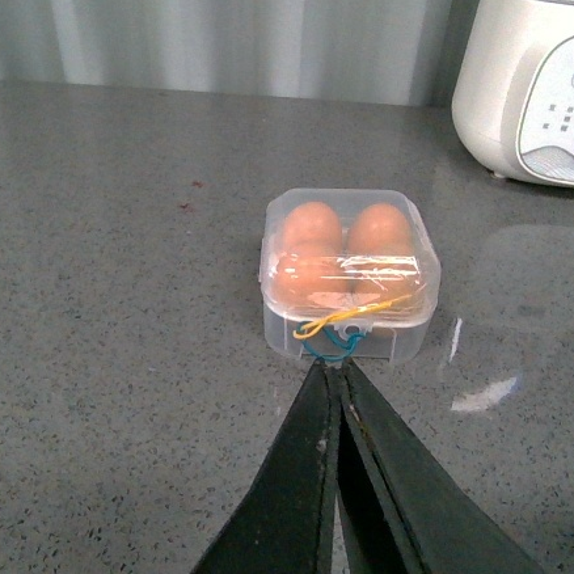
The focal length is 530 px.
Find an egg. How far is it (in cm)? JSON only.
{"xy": [312, 223], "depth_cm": 31.6}
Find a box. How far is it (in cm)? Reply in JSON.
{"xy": [350, 265], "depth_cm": 28.3}
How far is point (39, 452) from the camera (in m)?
0.241
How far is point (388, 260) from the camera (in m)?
0.284
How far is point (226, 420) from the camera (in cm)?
26.1
